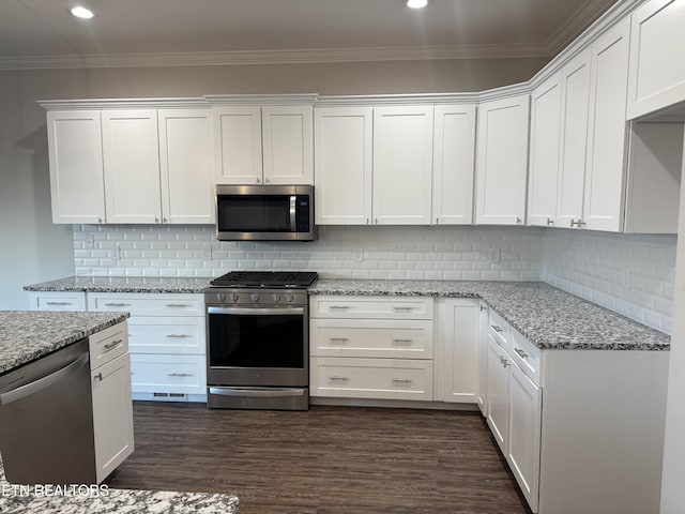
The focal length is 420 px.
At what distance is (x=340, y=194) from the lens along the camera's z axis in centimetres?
346

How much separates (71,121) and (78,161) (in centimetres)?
33

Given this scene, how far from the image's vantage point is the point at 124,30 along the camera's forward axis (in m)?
3.26

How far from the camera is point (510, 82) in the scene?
3.56 meters

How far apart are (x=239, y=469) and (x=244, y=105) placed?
2.64 metres

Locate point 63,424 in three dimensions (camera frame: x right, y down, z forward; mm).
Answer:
(-1305, 784, 1979)

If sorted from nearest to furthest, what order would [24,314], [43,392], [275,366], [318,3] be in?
1. [43,392]
2. [24,314]
3. [318,3]
4. [275,366]

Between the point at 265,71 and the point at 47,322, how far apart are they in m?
2.68

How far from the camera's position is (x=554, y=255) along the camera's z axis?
338 cm

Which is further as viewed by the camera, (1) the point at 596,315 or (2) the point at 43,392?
(1) the point at 596,315

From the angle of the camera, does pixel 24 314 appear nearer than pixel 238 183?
Yes

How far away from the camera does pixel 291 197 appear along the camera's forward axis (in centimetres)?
340

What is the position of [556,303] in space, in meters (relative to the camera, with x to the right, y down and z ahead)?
(1.37, 0.30, 2.72)

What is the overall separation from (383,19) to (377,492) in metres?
3.06

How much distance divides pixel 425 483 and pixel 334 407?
1107mm

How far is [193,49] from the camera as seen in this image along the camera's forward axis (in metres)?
3.63

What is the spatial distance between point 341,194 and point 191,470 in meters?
2.20

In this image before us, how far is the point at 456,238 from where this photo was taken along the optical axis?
12.1 ft

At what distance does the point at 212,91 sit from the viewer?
12.5ft

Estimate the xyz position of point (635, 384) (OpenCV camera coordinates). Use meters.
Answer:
(1.30, 0.57, 1.88)

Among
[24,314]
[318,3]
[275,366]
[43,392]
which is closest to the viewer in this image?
[43,392]

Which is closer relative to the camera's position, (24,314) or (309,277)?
(24,314)

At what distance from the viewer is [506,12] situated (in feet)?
9.59
